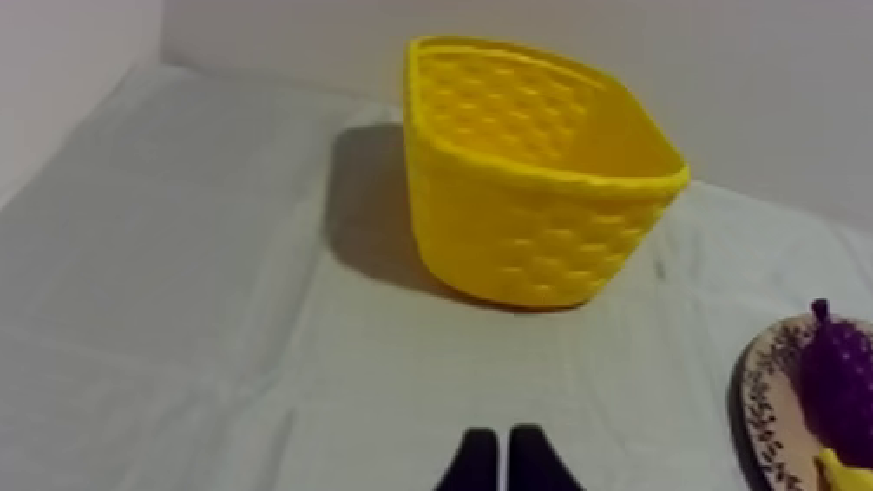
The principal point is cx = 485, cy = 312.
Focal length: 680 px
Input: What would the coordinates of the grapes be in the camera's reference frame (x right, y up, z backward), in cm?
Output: (25.2, -4.9, -41.5)
